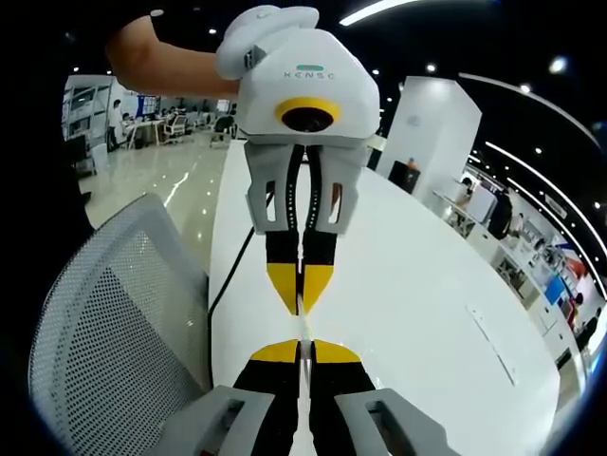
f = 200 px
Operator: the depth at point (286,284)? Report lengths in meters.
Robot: 0.15
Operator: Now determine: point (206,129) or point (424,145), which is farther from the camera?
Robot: point (206,129)
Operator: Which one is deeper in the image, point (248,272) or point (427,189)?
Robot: point (427,189)
